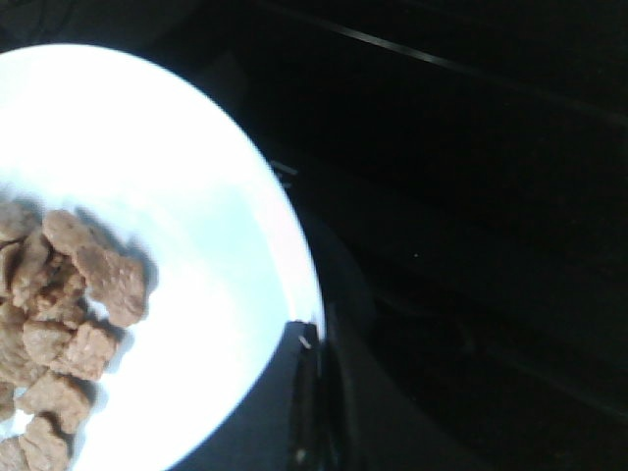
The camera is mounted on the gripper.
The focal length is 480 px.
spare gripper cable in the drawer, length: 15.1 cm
Camera-to-meat seen at <69, 305> range? around 16.3 centimetres
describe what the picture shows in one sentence A white plate holding a pile of brown, meat-like chunks sits against a very dark background.
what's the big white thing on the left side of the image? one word Plate
Work out how far the meat seen at <69, 305> is from the plate seen at <178, 177>. around 5.9 centimetres
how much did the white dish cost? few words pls Can't tell from the photo
depth check: the point at <572, 351> vs the point at <297, 386>, which is farther the point at <572, 351>
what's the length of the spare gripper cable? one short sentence The spare gripper cable is 15.1 cm long.
